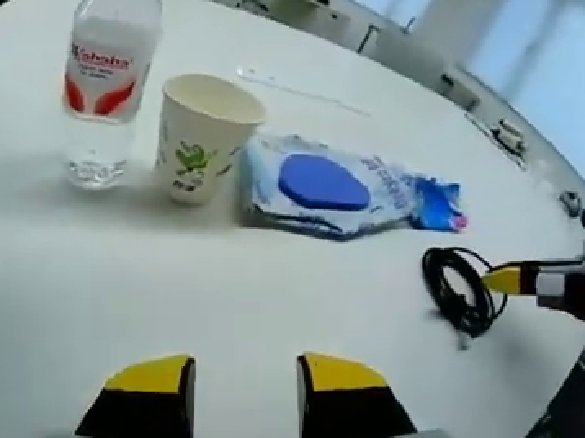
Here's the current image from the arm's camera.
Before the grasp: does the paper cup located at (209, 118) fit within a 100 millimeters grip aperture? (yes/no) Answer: yes
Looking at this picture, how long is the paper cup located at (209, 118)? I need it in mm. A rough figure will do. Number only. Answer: 97
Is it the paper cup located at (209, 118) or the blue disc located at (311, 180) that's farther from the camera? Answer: blue disc
